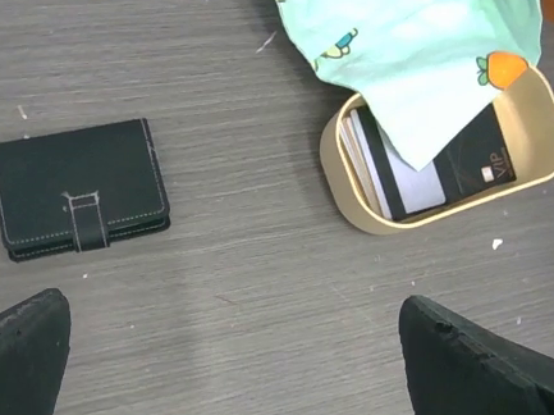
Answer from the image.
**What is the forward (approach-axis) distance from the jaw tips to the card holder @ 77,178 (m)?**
0.171 metres.

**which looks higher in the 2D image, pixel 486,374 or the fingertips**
The fingertips are higher in the 2D image.

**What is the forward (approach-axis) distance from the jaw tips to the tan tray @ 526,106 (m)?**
0.280 metres.

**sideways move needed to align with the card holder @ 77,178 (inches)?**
That's 4.0 inches left.

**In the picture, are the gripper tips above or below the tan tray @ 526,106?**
The gripper tips appear below the tan tray @ 526,106 in the picture.

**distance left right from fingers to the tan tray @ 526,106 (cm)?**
Roughly 23.2 centimetres right.

